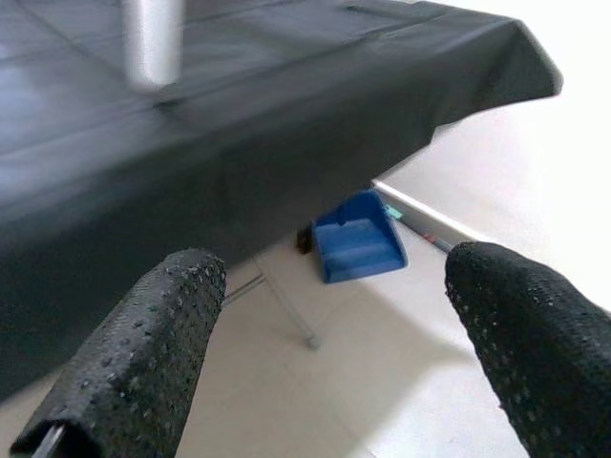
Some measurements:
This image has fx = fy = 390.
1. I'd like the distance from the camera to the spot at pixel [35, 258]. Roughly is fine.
about 21 centimeters
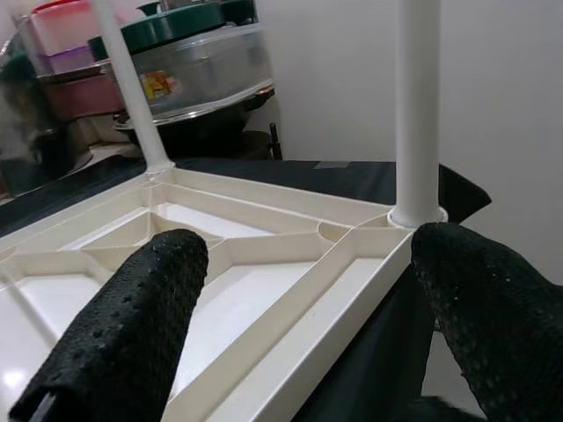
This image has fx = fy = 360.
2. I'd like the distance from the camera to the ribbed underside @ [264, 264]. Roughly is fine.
about 37 centimeters
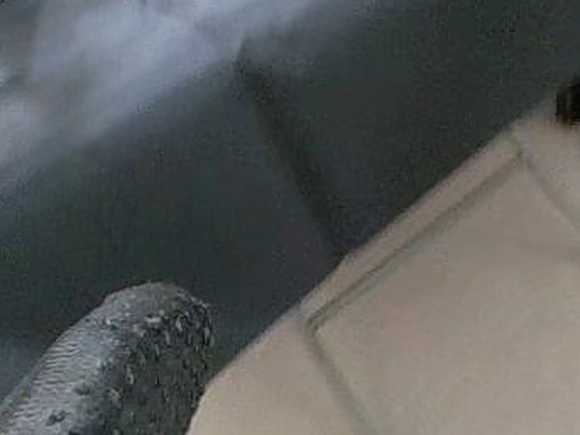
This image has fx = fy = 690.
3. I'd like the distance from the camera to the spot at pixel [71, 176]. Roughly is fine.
about 27 centimeters
